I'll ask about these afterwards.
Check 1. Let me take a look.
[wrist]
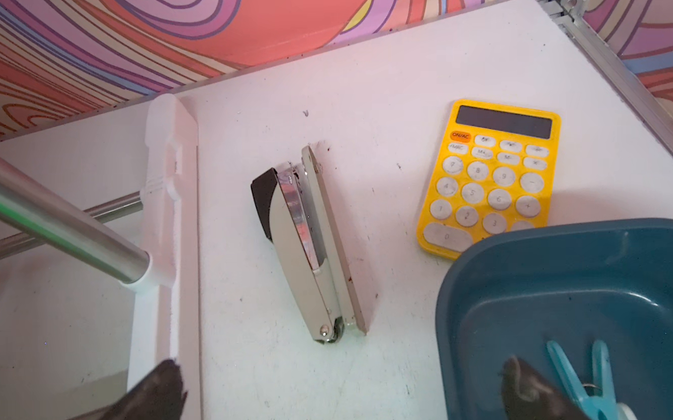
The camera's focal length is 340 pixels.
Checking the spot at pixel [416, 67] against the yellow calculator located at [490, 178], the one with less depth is the yellow calculator located at [490, 178].
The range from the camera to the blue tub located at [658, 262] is 20 cm.
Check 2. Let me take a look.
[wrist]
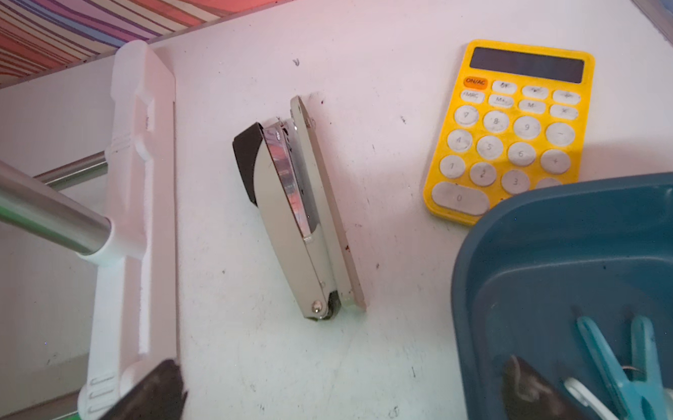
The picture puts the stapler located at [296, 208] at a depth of 22 cm.
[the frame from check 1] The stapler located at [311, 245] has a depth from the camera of 26 cm.
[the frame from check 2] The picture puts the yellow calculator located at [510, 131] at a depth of 23 cm.
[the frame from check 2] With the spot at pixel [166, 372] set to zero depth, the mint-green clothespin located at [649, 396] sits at 7 cm.
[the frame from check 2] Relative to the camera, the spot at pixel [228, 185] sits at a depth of 27 cm.
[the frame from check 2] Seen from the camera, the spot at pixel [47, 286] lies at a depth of 27 cm.
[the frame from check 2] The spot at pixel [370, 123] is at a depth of 27 cm.
